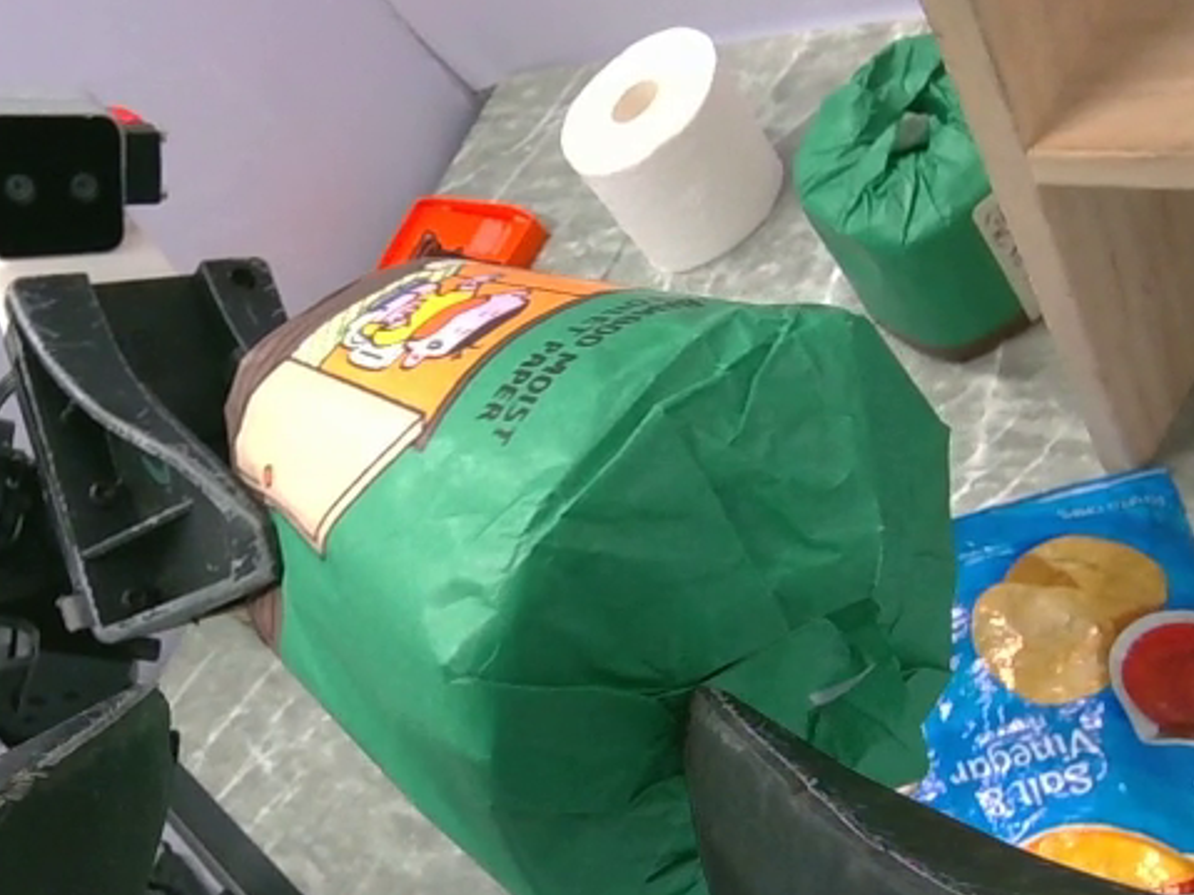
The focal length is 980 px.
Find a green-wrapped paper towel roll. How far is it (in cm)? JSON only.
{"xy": [893, 183], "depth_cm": 44.0}
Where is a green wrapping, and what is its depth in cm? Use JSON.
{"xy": [649, 494], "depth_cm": 13.2}
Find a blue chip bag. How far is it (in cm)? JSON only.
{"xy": [1080, 729], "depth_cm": 37.7}
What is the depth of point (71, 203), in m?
0.282
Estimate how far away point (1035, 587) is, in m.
0.408
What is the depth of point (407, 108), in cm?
93.9
